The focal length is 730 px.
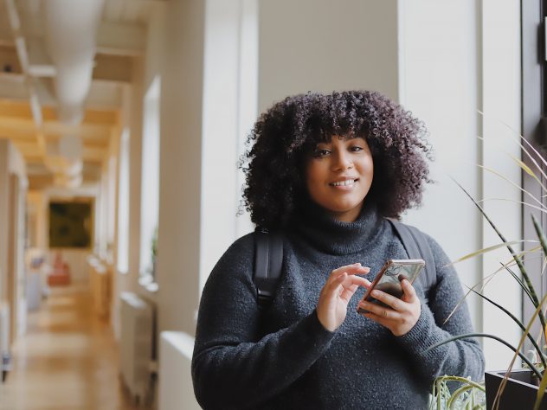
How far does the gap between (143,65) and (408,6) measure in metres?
5.99

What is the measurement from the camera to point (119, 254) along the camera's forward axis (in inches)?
406

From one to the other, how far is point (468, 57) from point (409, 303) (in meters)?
1.03

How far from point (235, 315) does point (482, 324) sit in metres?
0.87

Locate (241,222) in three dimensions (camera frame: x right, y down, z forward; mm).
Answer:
(-191, 105, 4344)

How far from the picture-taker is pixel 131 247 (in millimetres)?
8295

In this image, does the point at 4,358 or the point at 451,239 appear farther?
the point at 4,358

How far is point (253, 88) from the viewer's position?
453 cm

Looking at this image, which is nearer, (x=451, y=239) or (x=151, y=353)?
(x=451, y=239)

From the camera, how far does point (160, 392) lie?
4.64 m

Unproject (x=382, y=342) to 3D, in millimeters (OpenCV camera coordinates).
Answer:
(232, 295, 1564)

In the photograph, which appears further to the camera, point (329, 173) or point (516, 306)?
point (516, 306)

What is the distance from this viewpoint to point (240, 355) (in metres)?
1.53

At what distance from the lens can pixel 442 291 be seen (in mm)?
1653

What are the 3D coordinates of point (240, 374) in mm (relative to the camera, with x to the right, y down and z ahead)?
(-68, 349, 1518)

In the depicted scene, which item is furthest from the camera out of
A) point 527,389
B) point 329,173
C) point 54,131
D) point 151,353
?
point 54,131

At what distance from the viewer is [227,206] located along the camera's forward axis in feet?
14.1

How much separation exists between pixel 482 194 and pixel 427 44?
0.48m

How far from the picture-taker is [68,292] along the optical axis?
787 inches

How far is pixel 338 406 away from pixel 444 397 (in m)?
0.23

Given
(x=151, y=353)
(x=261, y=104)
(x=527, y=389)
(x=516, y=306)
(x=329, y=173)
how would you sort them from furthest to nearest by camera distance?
(x=151, y=353), (x=261, y=104), (x=516, y=306), (x=329, y=173), (x=527, y=389)

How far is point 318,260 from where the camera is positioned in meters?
1.64

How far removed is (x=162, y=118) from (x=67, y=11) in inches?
51.3
